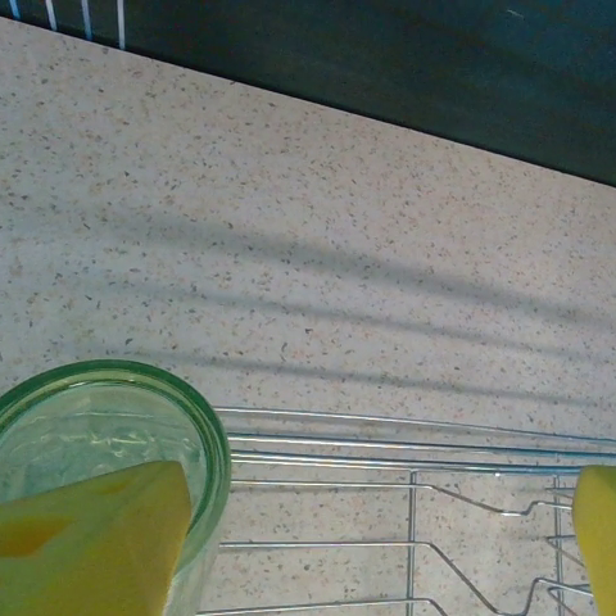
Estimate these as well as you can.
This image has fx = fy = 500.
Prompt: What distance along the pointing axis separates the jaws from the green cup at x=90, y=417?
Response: ~3 centimetres

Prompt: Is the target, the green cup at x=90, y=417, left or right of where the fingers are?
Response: left

